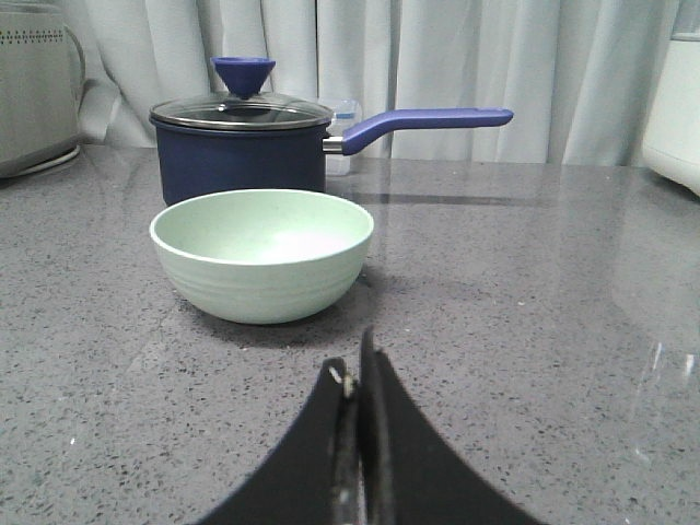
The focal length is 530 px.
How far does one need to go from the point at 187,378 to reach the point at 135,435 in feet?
0.138

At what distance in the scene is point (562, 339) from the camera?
0.309m

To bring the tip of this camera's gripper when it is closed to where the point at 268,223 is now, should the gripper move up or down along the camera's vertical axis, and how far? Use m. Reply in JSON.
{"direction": "up", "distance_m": 0.052}

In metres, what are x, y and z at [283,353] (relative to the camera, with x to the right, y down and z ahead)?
(-0.038, 0.056, 0.291)

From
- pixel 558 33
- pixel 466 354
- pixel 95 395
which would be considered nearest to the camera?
pixel 95 395

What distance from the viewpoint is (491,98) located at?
69.8 centimetres

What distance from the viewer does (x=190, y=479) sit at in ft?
0.691

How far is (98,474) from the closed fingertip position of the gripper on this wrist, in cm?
14.9

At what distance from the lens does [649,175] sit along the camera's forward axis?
0.669m

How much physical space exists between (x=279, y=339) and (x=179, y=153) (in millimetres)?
227

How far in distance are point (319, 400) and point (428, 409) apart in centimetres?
16.9

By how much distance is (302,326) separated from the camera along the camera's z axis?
0.318m

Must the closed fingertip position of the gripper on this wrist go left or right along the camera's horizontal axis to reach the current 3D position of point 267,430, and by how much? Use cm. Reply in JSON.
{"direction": "left", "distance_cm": 3.9}

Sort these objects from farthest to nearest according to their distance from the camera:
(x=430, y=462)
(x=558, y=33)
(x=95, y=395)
(x=558, y=33), (x=95, y=395), (x=430, y=462)

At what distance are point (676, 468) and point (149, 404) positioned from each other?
22.9cm

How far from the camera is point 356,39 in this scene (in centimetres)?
68.4

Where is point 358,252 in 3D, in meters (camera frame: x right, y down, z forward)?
(0.002, 0.001, 0.296)

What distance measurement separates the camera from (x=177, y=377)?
27.0cm

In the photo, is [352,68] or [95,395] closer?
[95,395]

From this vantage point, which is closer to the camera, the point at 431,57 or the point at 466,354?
the point at 466,354

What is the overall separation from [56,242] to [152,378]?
223 millimetres

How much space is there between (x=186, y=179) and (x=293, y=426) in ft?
1.352

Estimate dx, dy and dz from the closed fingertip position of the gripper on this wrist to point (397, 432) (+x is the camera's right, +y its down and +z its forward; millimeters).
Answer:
(6, -4, -35)

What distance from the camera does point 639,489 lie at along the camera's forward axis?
210mm

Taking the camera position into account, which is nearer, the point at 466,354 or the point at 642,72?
the point at 466,354

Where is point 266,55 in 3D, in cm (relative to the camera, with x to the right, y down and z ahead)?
(-11.4, -25.4, 69.9)

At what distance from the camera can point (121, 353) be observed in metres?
0.288
